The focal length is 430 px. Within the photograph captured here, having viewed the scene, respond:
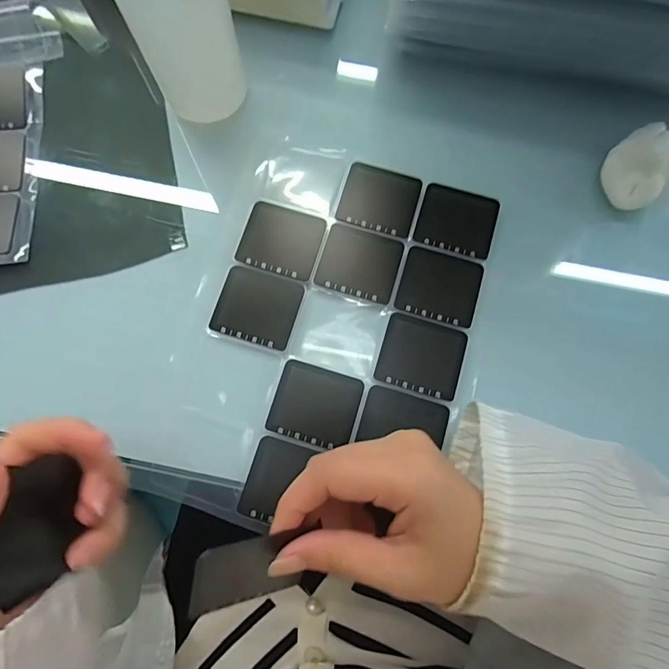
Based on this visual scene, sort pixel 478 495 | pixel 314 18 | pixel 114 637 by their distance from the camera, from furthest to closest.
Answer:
pixel 114 637 > pixel 314 18 > pixel 478 495

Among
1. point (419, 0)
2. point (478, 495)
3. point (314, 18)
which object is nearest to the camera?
point (478, 495)

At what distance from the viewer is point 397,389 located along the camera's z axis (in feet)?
0.945

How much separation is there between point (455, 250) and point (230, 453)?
0.211 m

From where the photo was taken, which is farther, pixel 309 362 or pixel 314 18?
pixel 314 18

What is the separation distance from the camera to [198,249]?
12.21 inches

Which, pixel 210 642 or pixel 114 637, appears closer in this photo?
pixel 210 642

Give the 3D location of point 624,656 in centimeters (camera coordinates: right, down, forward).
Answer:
(12.7, 14.1, 18.7)

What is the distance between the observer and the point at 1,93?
1.069 feet

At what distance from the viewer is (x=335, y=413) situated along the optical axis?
0.284m

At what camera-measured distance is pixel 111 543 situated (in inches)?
8.92

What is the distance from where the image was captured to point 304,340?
0.292 m

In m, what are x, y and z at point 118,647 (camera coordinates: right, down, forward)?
(-0.220, 0.318, 0.434)

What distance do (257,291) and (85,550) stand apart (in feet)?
0.588

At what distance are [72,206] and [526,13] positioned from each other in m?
0.349

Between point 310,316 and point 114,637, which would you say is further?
point 114,637

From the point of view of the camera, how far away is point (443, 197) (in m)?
0.318

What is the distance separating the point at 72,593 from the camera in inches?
8.69

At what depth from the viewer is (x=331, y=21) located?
0.343m

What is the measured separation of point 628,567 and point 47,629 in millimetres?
267

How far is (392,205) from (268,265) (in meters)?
0.102

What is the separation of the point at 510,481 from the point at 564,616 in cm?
6.7

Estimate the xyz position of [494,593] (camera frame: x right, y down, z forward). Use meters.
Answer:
(0.069, 0.111, 0.183)
